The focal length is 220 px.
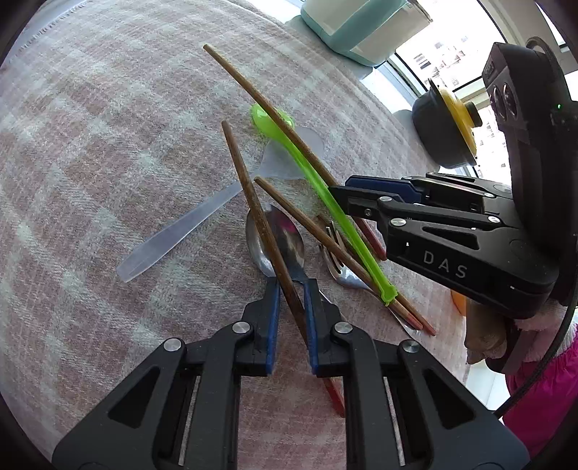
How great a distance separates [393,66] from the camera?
35.6cm

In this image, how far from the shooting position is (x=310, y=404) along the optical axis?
0.390 ft

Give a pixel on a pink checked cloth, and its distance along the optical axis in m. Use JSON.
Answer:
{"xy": [108, 144], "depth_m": 0.089}

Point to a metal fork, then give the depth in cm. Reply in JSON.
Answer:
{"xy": [343, 276], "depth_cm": 15.1}

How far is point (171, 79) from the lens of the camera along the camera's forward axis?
0.12 m

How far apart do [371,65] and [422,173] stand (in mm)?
195

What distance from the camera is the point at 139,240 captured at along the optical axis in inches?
3.67

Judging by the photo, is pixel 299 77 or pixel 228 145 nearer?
pixel 228 145

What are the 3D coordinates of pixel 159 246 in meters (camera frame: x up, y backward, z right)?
(-0.009, -0.097, -0.065)

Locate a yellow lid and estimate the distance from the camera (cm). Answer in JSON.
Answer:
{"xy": [460, 119], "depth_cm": 24.3}

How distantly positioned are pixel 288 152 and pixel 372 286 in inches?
4.35

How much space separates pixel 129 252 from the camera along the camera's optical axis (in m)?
0.09

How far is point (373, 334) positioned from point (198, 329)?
0.445 feet

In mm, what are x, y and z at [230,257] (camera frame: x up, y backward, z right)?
(-16, -117, -32)

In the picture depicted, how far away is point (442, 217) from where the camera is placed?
0.09m

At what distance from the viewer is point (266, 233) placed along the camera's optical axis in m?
0.12

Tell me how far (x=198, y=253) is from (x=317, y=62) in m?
0.24

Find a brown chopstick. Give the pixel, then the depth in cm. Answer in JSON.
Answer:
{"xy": [245, 181], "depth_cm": 12.0}

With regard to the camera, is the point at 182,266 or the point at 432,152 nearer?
the point at 182,266

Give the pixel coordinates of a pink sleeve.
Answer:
[541, 379]

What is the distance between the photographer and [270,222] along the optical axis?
0.424 feet

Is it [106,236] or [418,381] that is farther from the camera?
[106,236]

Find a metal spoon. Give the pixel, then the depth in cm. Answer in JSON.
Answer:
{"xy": [289, 235], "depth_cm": 13.4}
